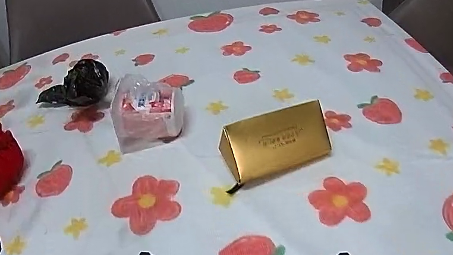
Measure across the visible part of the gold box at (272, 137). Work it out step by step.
True size ~ 5.8 cm
Endpoints: (266, 113), (283, 174)
Size in pixels = sqrt((283 - 266)**2 + (174 - 113)**2) = 63 px
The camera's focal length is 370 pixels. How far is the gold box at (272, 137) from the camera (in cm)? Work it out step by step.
Distance = focal length * true size / size in pixels = 370 * 5.8 / 63 = 34.1 cm
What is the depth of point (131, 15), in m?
0.944
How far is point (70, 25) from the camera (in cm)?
90.1
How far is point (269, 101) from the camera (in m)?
0.422
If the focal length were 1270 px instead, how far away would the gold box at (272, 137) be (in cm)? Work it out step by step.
Distance = focal length * true size / size in pixels = 1270 * 5.8 / 63 = 116.9 cm
